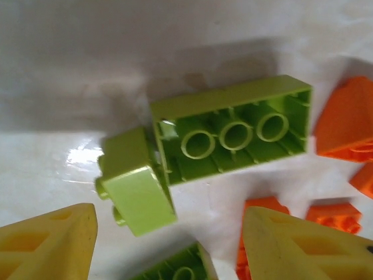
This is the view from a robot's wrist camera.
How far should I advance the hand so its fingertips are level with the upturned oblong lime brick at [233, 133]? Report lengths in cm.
Roughly 3 centimeters ahead of the tips.
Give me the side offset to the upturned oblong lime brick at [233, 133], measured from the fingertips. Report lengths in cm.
Just about 3 centimeters right.
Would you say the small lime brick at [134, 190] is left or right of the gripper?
Left for the small lime brick at [134, 190].
